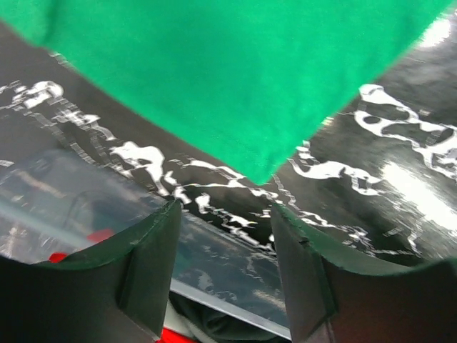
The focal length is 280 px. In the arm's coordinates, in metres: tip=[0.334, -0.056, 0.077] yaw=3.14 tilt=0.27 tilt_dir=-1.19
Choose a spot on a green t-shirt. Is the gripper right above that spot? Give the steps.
Green t-shirt: at (241, 78)
Where the gripper would land: (236, 148)
Gap right in the image ≈ 0.002 m
Gap up in the image ≈ 0.051 m
Image right, in the arm's axes = (cos(yaw), sin(yaw)) = (cos(3.14), sin(3.14)) = (-1.000, 0.002)
Image up, in the arm's axes = (-sin(yaw), cos(yaw)) = (-0.002, -1.000)
Move = gap right × image right + gap up × image up = 0.002 × (-1.000, 0.002) + 0.051 × (-0.002, -1.000) = (-0.002, -0.051) m
Target = tip + move = (0.334, -0.056) + (-0.002, -0.051) = (0.332, -0.107) m
Length of the move = √((-0.002)² + (-0.051)²) = 0.051 m
Lined up (within 0.02 m)? 0.051 ≥ 0.02, so no
